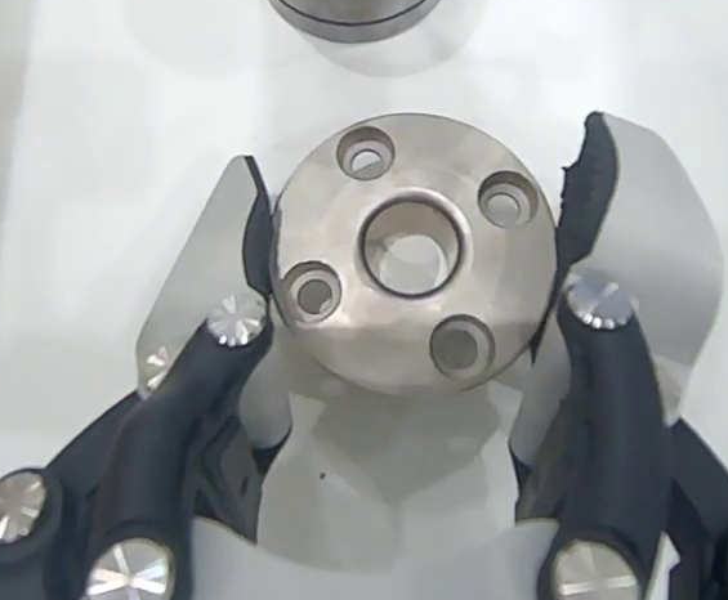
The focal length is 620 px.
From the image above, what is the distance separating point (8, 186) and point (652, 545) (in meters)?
0.153

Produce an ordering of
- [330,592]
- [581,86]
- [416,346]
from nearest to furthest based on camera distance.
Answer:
[330,592] < [416,346] < [581,86]

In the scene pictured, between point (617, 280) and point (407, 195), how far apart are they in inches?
1.66

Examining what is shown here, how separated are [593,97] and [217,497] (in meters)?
0.120

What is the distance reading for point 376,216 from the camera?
0.113 meters

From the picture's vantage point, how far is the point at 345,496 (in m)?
0.144

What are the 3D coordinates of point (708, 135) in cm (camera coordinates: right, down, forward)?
(8.4, -3.9, 14.2)

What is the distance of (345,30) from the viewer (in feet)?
0.458

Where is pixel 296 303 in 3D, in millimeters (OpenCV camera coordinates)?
(-13, 1, 112)

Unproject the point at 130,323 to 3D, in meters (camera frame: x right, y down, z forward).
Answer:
(-0.054, 0.005, 0.147)

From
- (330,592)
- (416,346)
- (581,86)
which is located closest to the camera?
(330,592)

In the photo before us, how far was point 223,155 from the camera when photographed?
0.148 metres

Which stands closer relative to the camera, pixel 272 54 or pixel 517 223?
pixel 517 223

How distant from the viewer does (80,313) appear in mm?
148

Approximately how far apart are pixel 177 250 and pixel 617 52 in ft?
0.390

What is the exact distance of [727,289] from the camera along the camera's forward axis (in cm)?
14.0

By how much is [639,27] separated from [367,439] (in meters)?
0.120

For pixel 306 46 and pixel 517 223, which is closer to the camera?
pixel 517 223

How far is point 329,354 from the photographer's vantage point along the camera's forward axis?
11.1 cm

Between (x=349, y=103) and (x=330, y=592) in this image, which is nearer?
(x=330, y=592)

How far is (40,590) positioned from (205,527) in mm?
22

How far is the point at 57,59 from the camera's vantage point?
15.0 centimetres

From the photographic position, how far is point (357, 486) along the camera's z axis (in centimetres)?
14.4
